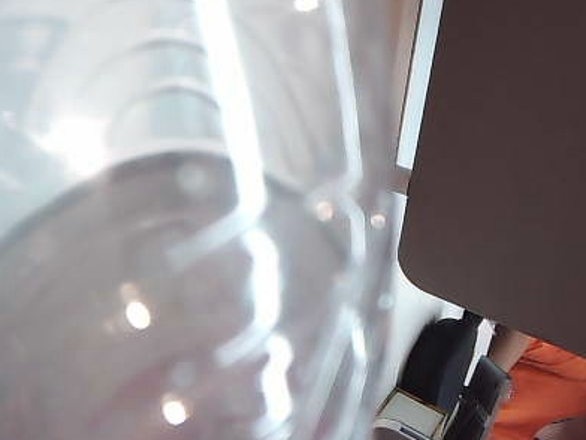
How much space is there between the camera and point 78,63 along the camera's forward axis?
0.826 feet

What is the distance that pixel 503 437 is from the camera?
1868 mm

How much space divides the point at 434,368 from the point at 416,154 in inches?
16.77

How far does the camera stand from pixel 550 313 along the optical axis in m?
0.57

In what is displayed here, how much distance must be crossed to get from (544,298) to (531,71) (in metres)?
0.19

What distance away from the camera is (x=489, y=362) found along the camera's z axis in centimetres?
133.2

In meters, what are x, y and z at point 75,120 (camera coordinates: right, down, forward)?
(-0.083, -0.038, 0.254)

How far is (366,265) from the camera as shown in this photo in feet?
1.97

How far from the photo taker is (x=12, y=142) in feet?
0.76

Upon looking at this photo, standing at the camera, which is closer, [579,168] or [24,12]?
[24,12]

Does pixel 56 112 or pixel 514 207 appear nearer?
pixel 56 112

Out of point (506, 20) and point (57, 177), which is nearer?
point (57, 177)

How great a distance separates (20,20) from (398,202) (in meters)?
0.46

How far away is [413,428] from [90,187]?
0.61 m

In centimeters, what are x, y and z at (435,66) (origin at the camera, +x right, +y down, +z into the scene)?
(11.0, -11.9, 54.1)

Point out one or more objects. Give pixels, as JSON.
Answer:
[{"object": "clear bottle wall", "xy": [54, 247]}]

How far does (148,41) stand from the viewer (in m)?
0.28

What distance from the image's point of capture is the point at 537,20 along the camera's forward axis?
0.48 m
